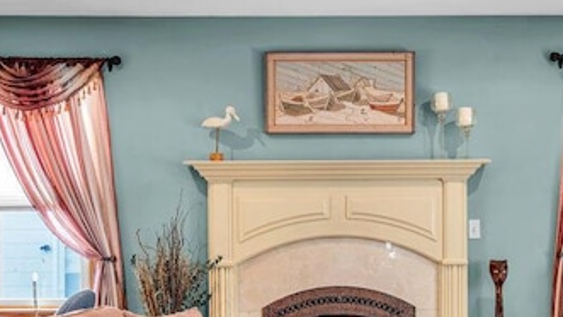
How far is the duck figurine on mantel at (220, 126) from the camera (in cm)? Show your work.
Opposite edges: (230, 105), (209, 160)
Physical span ≈ 35.7 cm
Span in the image = sqrt((230 - 209)^2 + (160 - 105)^2) = 59 px
Focal length ≈ 660 px
Depth = focal length * physical span / span in the image = 660 * 35.7 / 59 = 399.4 cm
